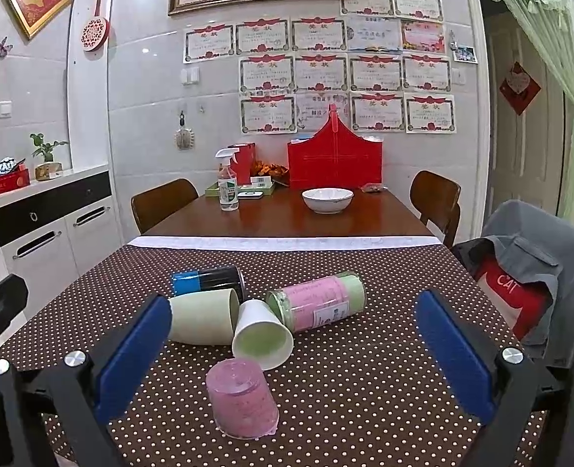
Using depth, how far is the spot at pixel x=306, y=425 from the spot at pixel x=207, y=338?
About 17.2 centimetres.
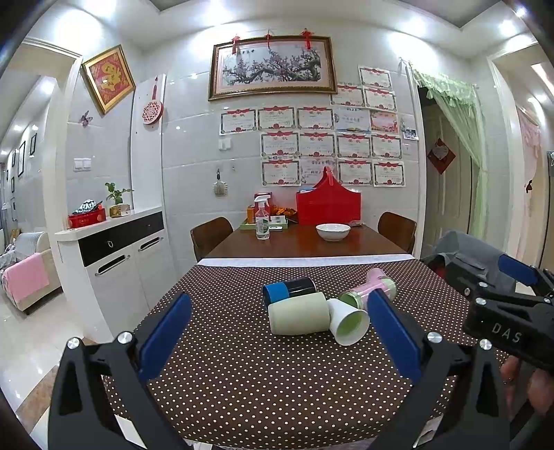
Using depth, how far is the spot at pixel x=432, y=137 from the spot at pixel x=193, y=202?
About 267.1 centimetres.
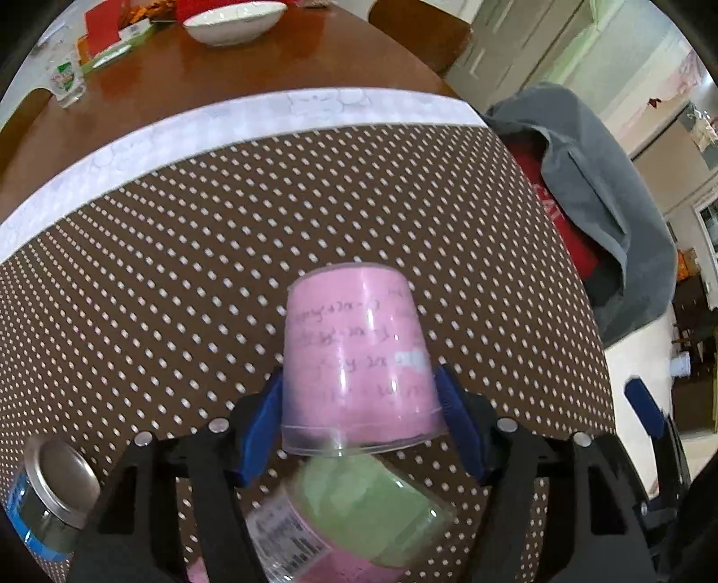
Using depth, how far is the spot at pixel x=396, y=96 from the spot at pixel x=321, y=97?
About 8.4 centimetres.
